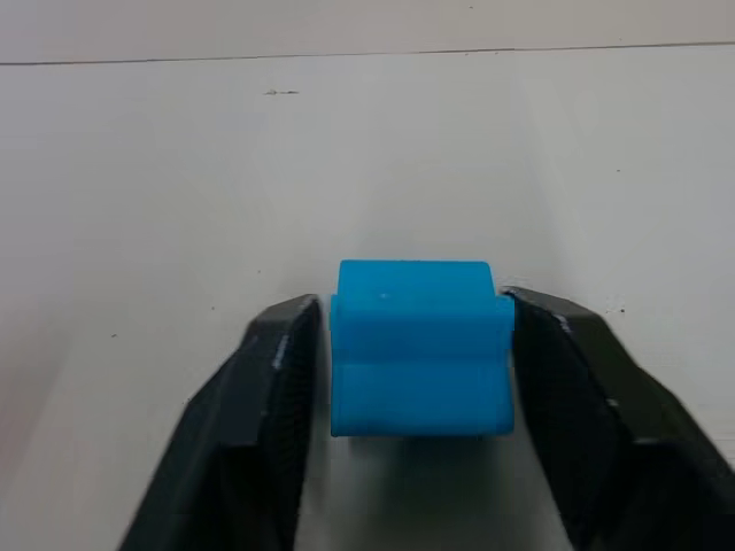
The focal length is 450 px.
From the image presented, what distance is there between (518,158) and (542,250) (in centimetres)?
3.2

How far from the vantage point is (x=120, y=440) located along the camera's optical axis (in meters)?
0.094

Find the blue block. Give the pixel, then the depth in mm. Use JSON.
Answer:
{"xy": [420, 347], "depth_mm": 79}

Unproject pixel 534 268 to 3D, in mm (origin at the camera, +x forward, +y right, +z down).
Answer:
(115, 43, -1)

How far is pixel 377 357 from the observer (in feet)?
0.263

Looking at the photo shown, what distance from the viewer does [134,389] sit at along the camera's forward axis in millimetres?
100

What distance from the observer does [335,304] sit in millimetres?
81

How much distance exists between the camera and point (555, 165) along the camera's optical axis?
0.132 metres

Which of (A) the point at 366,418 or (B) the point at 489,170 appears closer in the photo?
(A) the point at 366,418

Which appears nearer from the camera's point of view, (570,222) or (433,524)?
(433,524)

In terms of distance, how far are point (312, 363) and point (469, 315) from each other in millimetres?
37

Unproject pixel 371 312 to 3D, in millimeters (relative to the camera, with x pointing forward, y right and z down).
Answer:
(78, 1, 7)

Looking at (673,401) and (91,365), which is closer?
(673,401)

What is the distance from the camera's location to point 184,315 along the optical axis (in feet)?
0.365

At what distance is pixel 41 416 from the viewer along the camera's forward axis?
98 millimetres

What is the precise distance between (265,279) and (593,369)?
77 millimetres

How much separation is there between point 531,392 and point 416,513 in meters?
0.033

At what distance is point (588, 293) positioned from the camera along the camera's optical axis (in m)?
0.112
